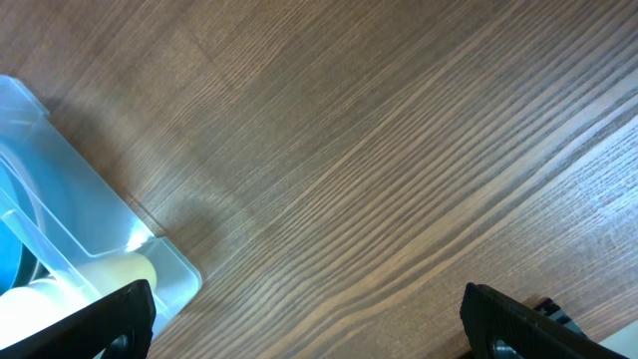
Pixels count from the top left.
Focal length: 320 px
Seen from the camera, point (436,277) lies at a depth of 0.319 meters.
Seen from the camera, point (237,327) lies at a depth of 0.366 meters.
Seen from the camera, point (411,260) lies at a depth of 0.321 meters.
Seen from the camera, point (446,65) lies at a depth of 0.296 meters.
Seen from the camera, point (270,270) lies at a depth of 0.350 meters.
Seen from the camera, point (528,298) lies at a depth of 0.305 meters.
